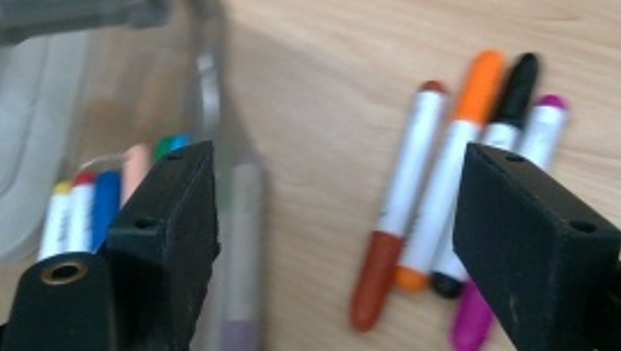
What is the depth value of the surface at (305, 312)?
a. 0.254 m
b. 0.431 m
a
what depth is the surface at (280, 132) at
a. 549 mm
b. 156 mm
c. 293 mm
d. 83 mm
c
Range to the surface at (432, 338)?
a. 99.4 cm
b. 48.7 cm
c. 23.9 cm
c
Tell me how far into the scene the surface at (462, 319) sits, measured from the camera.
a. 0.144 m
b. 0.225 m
b
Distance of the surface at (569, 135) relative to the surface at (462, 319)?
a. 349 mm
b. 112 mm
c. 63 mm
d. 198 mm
b
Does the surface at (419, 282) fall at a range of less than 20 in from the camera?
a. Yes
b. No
a
